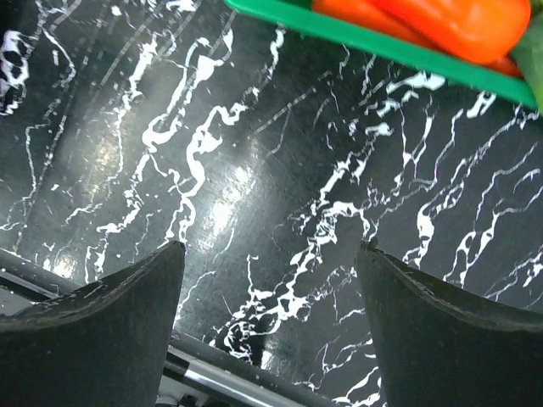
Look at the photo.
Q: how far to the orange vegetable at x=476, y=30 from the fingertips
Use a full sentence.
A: The separation between the fingertips and the orange vegetable at x=476, y=30 measures 17.8 centimetres.
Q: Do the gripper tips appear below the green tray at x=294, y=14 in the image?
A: Yes.
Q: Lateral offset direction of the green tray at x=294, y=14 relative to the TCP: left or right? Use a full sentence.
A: For alignment with the green tray at x=294, y=14, the direction of travel is right.
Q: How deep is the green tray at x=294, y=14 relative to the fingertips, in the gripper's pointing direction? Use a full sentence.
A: Depth-wise, along the approach, the green tray at x=294, y=14 lies in front of the fingers by 14.3 centimetres.
